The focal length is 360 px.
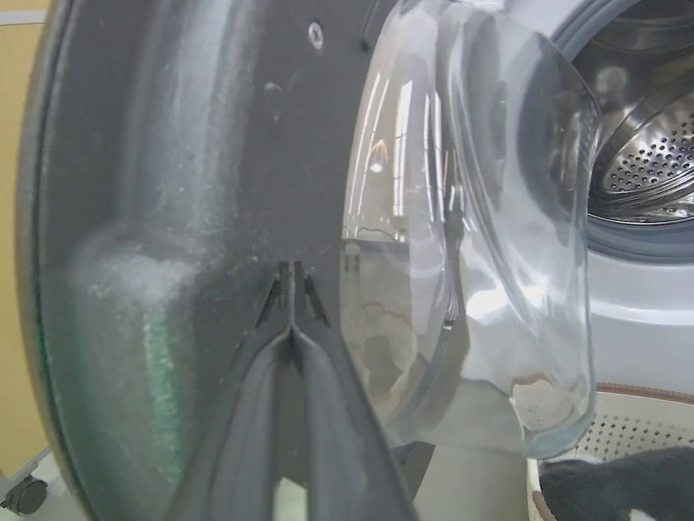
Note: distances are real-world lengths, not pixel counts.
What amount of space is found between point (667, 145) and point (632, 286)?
0.176 meters

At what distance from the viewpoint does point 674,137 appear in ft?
1.434

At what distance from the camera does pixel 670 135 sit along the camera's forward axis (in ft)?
1.435

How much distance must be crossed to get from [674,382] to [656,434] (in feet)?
0.250

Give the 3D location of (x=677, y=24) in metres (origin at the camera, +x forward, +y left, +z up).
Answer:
(0.384, -0.350, 0.249)

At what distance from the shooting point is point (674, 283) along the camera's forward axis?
0.475 m

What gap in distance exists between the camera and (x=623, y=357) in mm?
534

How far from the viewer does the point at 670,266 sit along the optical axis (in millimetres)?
469

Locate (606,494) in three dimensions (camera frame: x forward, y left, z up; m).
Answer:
(0.429, -0.297, -0.268)

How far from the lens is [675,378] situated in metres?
0.524

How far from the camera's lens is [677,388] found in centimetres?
52.5

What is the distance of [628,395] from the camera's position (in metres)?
0.511

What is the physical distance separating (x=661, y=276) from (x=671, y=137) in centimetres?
16.9

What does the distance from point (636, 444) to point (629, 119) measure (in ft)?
1.432

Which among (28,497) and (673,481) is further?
(28,497)

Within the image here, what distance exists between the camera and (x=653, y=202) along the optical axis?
1.527 feet

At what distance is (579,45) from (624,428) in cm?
49.9

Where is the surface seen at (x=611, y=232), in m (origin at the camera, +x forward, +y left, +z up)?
(0.480, -0.333, 0.035)

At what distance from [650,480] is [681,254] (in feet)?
0.871

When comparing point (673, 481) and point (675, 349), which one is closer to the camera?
point (673, 481)
